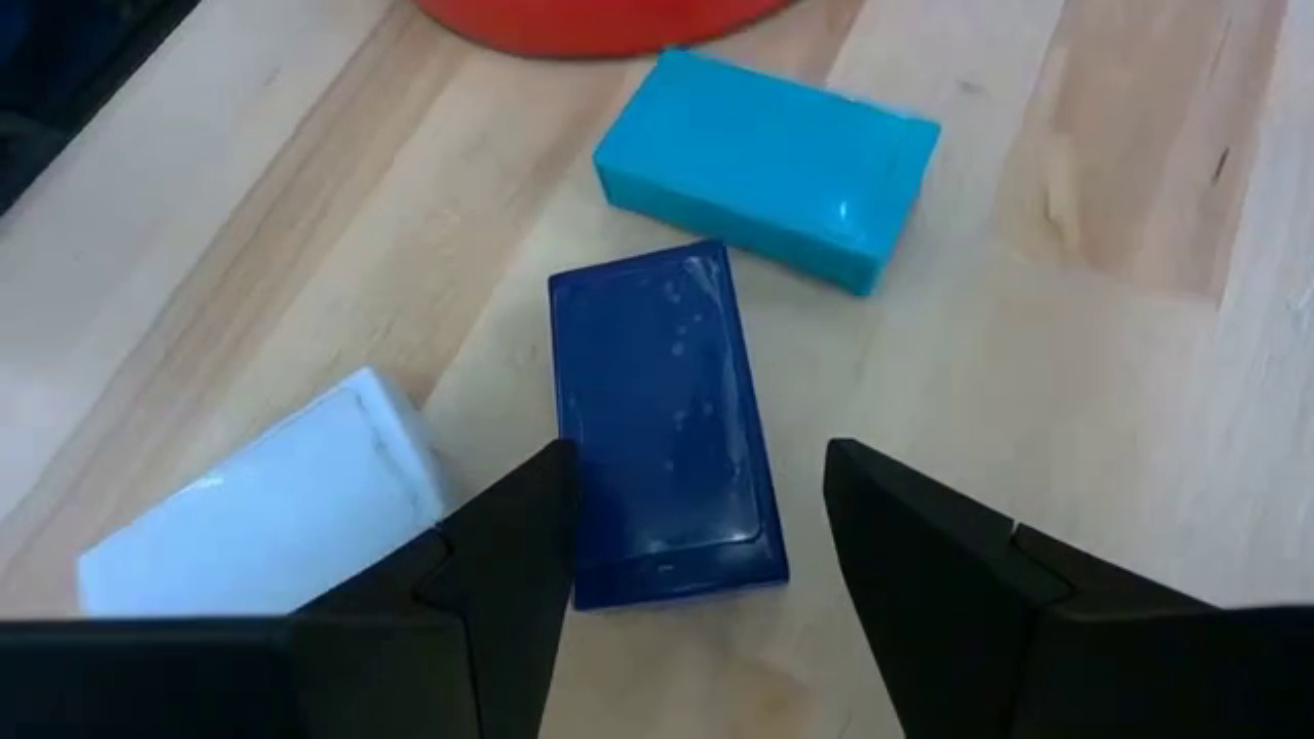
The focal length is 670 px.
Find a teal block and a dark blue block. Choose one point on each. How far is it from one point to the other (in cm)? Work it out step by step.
Teal block: pixel (773, 165), depth ≈ 11.4 cm
Dark blue block: pixel (678, 536), depth ≈ 9.4 cm
Difference in the image plane ≈ 6.0 cm
Depth difference = 11.4 − 9.4 = 2.0 cm
Straight-line distance = √(difference in the image plane² + depth difference²) = √(6.0² + 2.0²) = 6.3 cm
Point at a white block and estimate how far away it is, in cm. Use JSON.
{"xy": [325, 493], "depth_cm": 10.4}
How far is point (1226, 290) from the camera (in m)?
0.112
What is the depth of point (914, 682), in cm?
8.0
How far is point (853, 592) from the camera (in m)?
0.097
